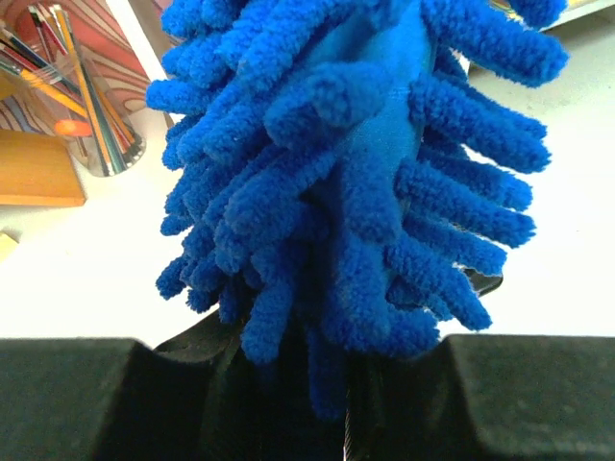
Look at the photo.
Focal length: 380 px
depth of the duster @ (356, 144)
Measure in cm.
6.8 centimetres

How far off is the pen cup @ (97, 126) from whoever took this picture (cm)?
44.9 centimetres

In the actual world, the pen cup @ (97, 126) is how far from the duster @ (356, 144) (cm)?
47.5 centimetres

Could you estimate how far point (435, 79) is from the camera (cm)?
7.0 centimetres

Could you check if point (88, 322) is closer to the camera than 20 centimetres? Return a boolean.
False

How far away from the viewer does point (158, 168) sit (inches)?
19.1 inches

